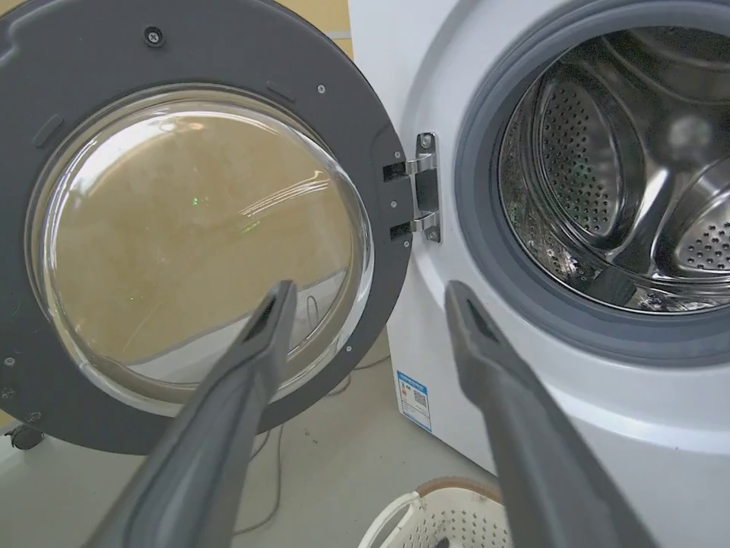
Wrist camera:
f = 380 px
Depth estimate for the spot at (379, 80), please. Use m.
0.459
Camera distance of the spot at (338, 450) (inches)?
28.6
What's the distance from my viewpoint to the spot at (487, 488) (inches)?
17.9
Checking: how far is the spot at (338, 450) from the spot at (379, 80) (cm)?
64.7
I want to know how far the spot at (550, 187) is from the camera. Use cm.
74.9
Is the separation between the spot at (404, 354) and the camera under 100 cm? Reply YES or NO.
YES
